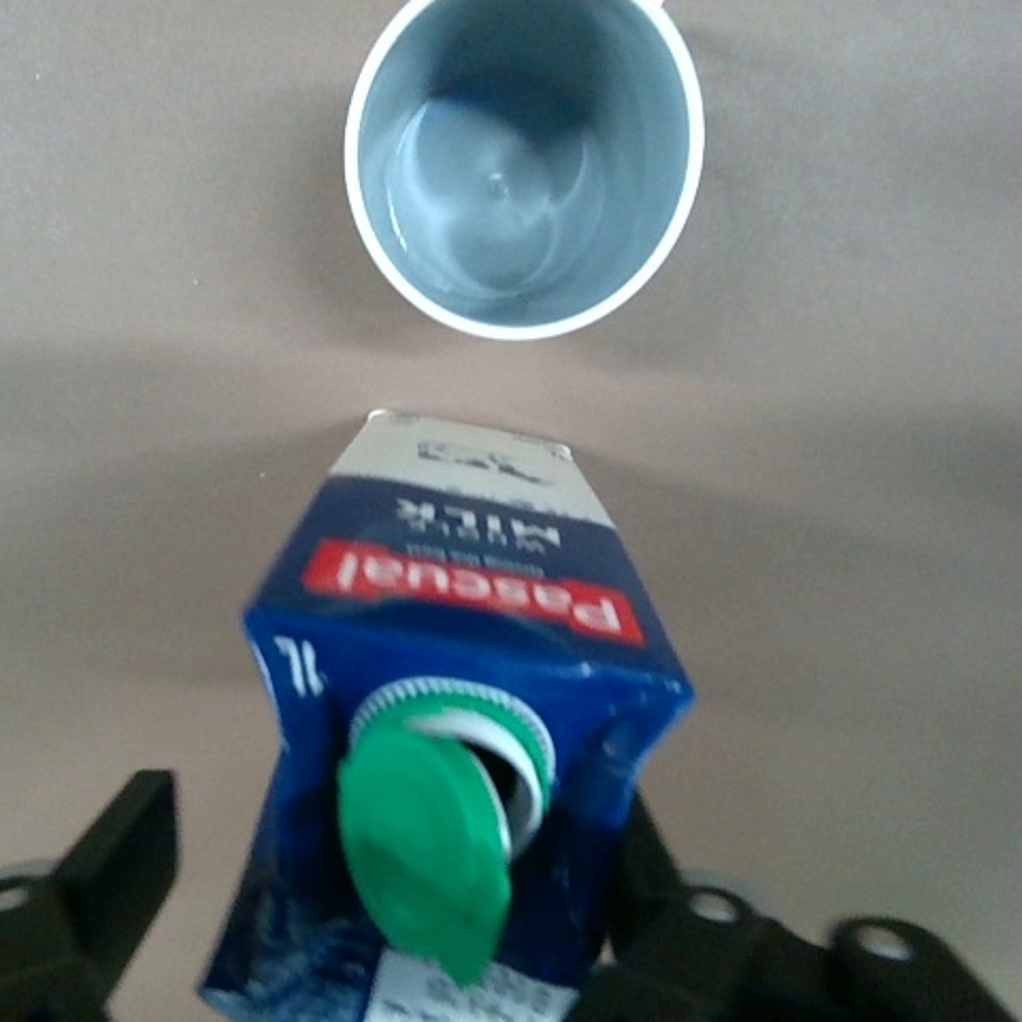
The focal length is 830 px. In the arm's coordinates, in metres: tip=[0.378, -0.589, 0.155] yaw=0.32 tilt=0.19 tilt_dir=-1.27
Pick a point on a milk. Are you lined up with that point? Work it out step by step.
Milk: at (450, 724)
Spot straight below the gripper: (385, 832)
Error right in the image ≈ 0.014 m
Error up in the image ≈ 0.047 m
Image right, in the arm's axes = (cos(yaw), sin(yaw)) = (cos(0.32), sin(0.32)) = (0.949, 0.315)
Image up, in the arm's axes = (-sin(yaw), cos(yaw)) = (-0.315, 0.949)
Move = error right × image right + error up × image up = 0.014 × (0.949, 0.315) + 0.047 × (-0.315, 0.949) = (-0.002, 0.049) m
New position = tip + move = (0.378, -0.589) + (-0.002, 0.049) = (0.376, -0.540) m
Distance to move = √((-0.002)² + 0.049²) = 0.049 m
Lined up (within 0.02 m)? 0.049 ≥ 0.02, so no
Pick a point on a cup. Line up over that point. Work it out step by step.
Cup: at (518, 160)
Spot straight below the gripper: (385, 832)
Error right in the image ≈ 0.041 m
Error up in the image ≈ 0.143 m
Image right, in the arm's axes = (cos(yaw), sin(yaw)) = (cos(0.32), sin(0.32)) = (0.949, 0.315)
Image up, in the arm's axes = (-sin(yaw), cos(yaw)) = (-0.315, 0.949)
Move = error right × image right + error up × image up = 0.041 × (0.949, 0.315) + 0.143 × (-0.315, 0.949) = (-0.006, 0.149) m
New position = tip + move = (0.378, -0.589) + (-0.006, 0.149) = (0.372, -0.440) m
Distance to move = √((-0.006)² + 0.149²) = 0.149 m
Lined up to begin with (within 0.02 m)? 0.149 ≥ 0.02, so no
